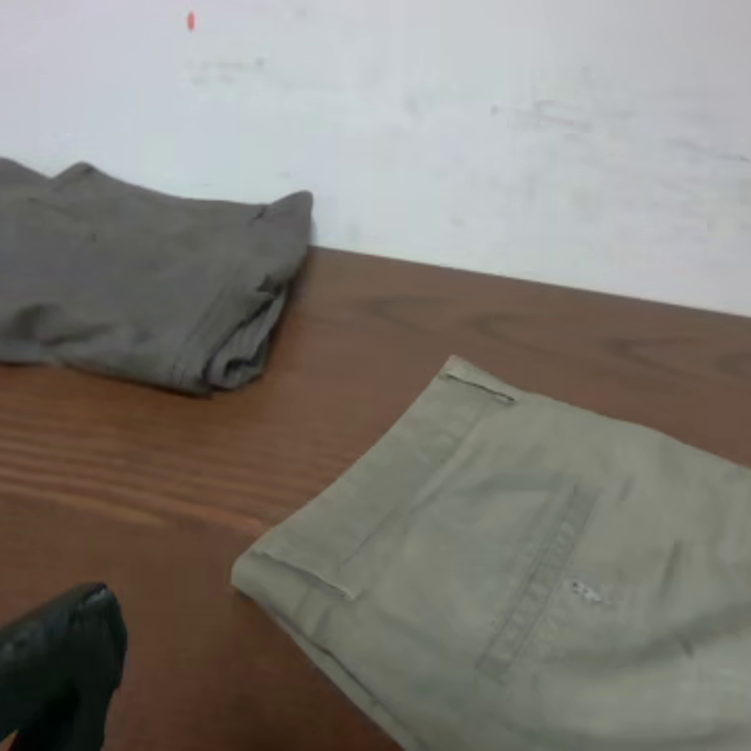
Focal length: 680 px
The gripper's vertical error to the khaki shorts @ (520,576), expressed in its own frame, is 6 inches down.
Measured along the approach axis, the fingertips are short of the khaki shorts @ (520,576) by 7 inches.
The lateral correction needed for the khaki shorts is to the right.
